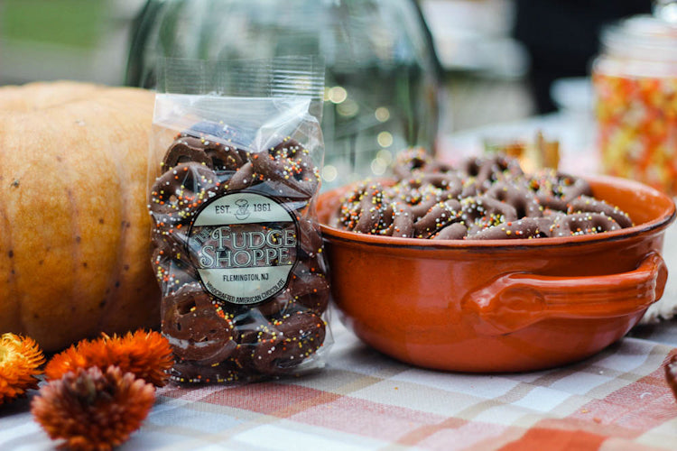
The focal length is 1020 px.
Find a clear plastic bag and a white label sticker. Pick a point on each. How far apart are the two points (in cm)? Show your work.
Clear plastic bag: pixel (238, 217), depth ≈ 60.5 cm
White label sticker: pixel (244, 247), depth ≈ 60.9 cm
Difference in the image plane ≈ 1.8 cm
Depth difference = 60.9 − 60.5 = 0.4 cm
Straight-line distance = √(difference in the image plane² + depth difference²) = √(1.8² + 0.4²) = 1.8 cm
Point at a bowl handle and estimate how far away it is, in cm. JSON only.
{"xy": [564, 296], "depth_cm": 57.5}
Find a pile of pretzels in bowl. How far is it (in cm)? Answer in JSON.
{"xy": [476, 202], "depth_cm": 63.9}
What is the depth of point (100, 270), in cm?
65.2
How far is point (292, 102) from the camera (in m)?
0.649
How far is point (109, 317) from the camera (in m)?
0.675
